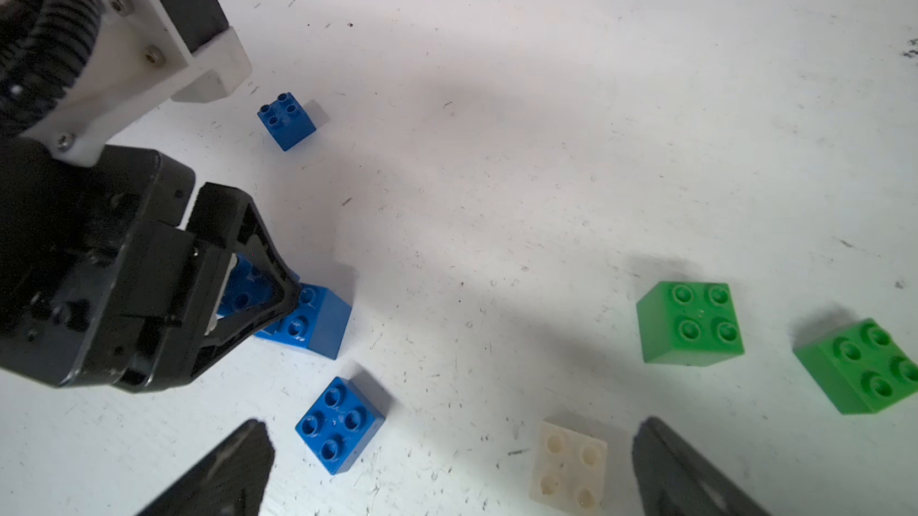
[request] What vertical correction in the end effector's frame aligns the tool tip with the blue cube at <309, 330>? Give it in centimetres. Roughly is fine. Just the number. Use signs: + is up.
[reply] -5
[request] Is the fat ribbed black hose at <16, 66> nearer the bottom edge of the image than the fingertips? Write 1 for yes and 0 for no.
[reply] 0
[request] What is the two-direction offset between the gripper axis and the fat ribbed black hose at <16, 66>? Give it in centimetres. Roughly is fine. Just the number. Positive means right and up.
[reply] (-10, 8)
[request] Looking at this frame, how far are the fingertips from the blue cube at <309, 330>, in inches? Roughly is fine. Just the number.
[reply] 5
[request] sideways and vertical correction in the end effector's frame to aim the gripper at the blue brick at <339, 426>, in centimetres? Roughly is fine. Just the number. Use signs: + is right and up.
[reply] (-6, -9)
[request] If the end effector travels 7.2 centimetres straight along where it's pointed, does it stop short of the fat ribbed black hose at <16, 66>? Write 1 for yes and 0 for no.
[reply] 0
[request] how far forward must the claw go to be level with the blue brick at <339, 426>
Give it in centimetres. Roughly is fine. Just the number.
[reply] 7
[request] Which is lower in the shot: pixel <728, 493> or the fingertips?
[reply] pixel <728, 493>
